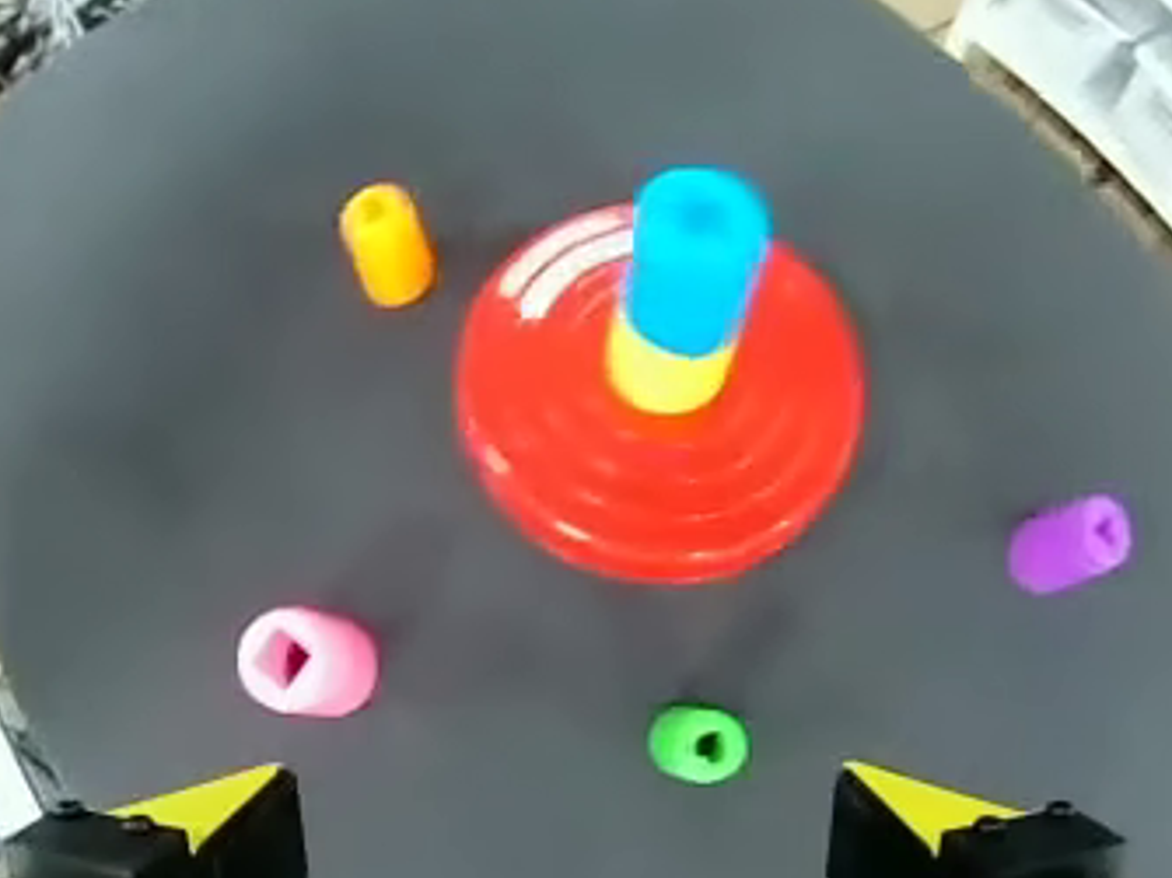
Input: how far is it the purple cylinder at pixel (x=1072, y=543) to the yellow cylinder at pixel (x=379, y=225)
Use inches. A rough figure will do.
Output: Approx. 12 in.
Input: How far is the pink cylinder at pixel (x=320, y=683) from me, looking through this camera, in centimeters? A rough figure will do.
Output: Approx. 23 cm.
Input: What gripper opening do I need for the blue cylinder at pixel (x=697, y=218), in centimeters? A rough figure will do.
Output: Approx. 4 cm.
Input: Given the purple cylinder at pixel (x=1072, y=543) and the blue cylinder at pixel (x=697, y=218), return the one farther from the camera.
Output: The purple cylinder.
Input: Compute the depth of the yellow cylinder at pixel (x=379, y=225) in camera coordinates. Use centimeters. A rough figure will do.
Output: Approx. 28 cm.
